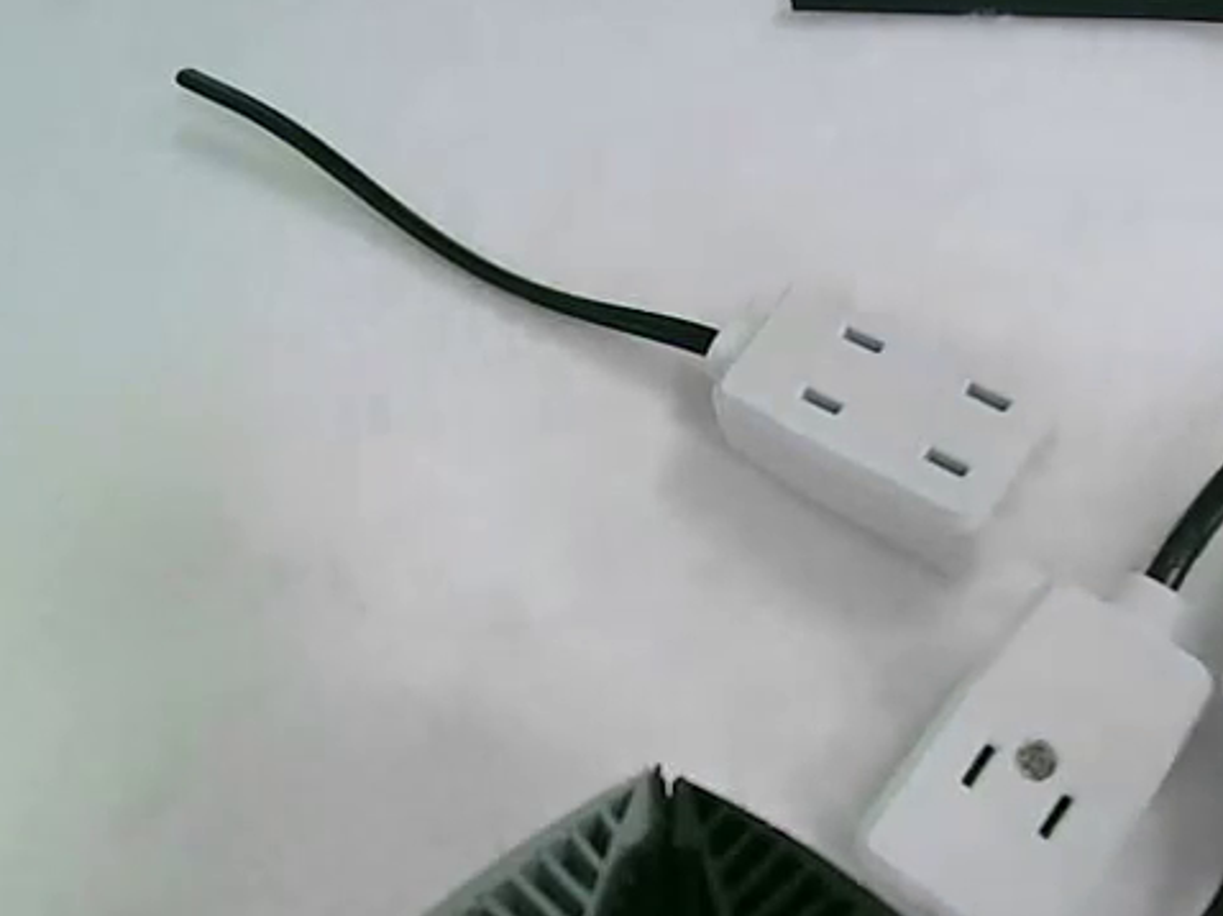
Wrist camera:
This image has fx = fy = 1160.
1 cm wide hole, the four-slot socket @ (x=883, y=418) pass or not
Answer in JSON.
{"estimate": false}
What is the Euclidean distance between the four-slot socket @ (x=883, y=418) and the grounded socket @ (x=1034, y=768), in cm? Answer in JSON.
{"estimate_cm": 4.9}
